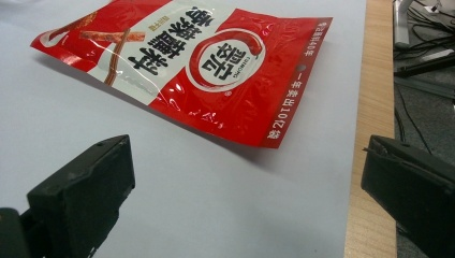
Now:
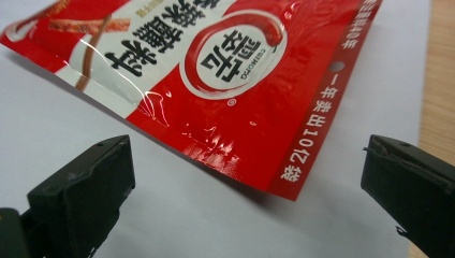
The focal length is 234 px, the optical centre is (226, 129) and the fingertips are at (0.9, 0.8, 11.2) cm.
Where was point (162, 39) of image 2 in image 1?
[170, 48]
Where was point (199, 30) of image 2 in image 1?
[198, 42]
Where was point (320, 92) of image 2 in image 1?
[290, 85]
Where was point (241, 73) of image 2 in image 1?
[233, 73]
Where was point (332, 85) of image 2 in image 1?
[298, 80]
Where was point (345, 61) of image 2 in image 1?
[306, 64]
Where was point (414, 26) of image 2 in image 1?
[353, 43]
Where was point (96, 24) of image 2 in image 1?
[118, 35]
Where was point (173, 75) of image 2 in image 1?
[181, 75]
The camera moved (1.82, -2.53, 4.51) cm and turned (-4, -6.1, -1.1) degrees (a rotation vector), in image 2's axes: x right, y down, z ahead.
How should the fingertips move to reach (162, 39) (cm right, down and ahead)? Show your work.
In image 1: (170, 48)
Lens distortion: small
Without the rotation = (170, 48) rotated by (4, 6.1, 1.1) degrees = (196, 30)
Shift in x = 196 - 162 = 34 px
Pixels from centre = 196 - 226 = -30 px
Depth = (focal length * move right - pixels from centre * move ahead) / shift = (234 * 1.82 - (-30) * 4.51) / 34 = (425.88 - (-135.3)) / 34 = 561.18 / 34 = 16.5 cm
Right of the camera = (x - centre x) * depth / focal length = (162 - 226) * 16.5 / 234 = -4.5 cm
Down from the camera = (y - centre y) * depth / focal length = (39 - 129) * 16.5 / 234 = -6.3 cm
From the fingertips = (right, down, depth) - fingertips = (-4.5, -6.3, 16.5) - (0.9, 0.8, 11.2) = (-5.4, -7.1, 5.3) cm
Would the fingertips close on that exact spot? no
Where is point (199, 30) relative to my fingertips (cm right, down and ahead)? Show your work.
In image 1: (198, 42)
Lens distortion: small
Without the rotation = (198, 42) rotated by (4, 6.1, 1.1) degrees = (224, 23)
Shift in x = 224 - 199 = 25 px
Pixels from centre = 224 - 226 = -2 px
Depth = (focal length * move right - pixels from centre * move ahead) / shift = (234 * 1.82 - (-2) * 4.51) / 25 = (425.88 - (-9.02)) / 25 = 434.9 / 25 = 17.4 cm
Right of the camera = (x - centre x) * depth / focal length = (199 - 226) * 17.4 / 234 = -2.0 cm
Down from the camera = (y - centre y) * depth / focal length = (30 - 129) * 17.4 / 234 = -7.4 cm
From the fingertips = (right, down, depth) - fingertips = (-2.0, -7.4, 17.4) - (0.9, 0.8, 11.2) = (-2.9, -8.2, 6.2) cm
Would the fingertips close on that exact spot? no
